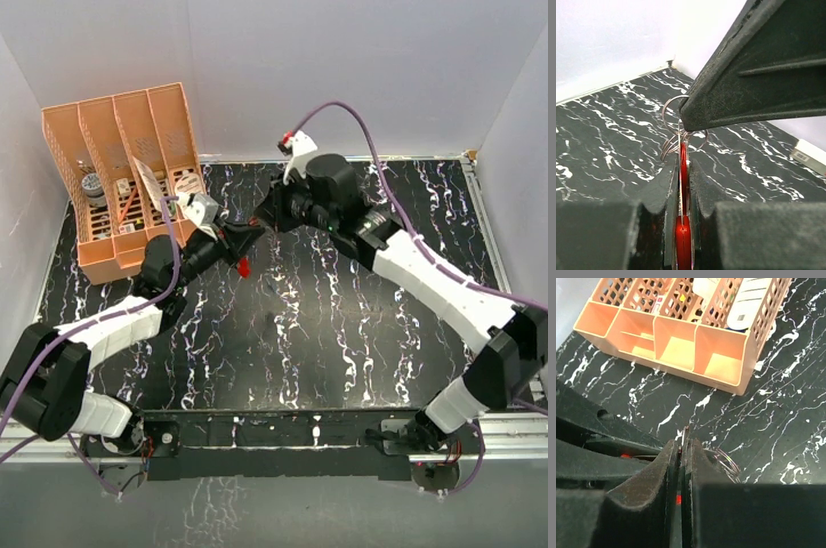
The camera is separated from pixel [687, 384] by 49.7 centimetres.
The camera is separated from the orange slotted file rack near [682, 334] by 48.0 centimetres.
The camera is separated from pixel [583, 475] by 15.5 centimetres.
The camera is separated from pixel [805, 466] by 38.9 centimetres.
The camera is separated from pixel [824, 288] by 46.4 centimetres.
